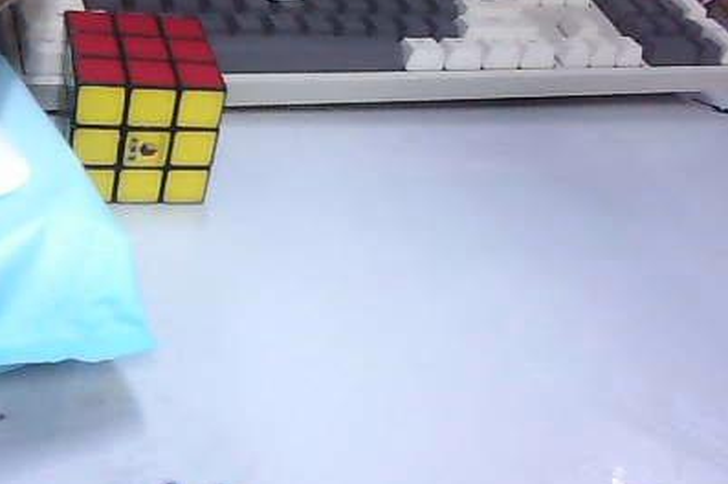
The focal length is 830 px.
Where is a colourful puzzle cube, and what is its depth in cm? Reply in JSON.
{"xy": [147, 88], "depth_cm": 29.7}
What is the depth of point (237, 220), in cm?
34.3
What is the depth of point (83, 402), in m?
0.258
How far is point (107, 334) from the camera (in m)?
0.251
